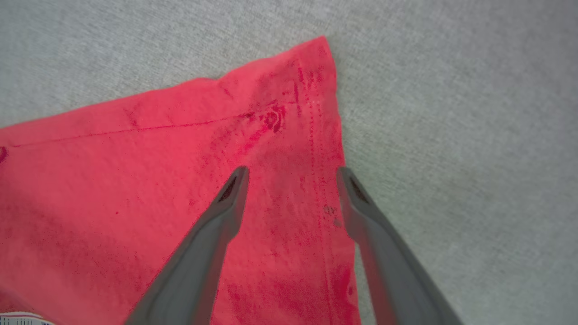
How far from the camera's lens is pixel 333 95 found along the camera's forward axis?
4.55 inches

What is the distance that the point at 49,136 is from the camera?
124mm

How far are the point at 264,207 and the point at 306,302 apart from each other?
6.9cm

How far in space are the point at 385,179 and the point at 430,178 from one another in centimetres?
2.5

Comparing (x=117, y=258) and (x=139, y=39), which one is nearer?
(x=139, y=39)

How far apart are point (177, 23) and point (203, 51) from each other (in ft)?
0.064

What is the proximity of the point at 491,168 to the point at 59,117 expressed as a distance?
0.252 metres

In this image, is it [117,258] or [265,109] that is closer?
[265,109]

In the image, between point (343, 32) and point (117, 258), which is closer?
point (343, 32)

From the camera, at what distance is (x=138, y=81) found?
117 millimetres

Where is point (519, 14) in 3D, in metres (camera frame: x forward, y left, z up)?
(0.110, -0.126, 0.079)

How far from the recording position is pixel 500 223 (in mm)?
129

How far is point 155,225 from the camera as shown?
0.426 ft

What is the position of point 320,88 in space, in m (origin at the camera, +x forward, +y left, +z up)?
(0.113, -0.017, 0.037)

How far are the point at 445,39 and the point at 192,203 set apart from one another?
16.3 centimetres

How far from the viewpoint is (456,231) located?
13.0 centimetres

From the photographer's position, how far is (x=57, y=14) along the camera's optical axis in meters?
0.112

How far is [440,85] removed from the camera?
0.116 m

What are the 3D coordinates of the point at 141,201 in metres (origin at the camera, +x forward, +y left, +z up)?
(0.128, 0.085, -0.024)

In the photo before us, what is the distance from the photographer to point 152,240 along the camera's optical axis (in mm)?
132

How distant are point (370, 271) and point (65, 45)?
0.184 m
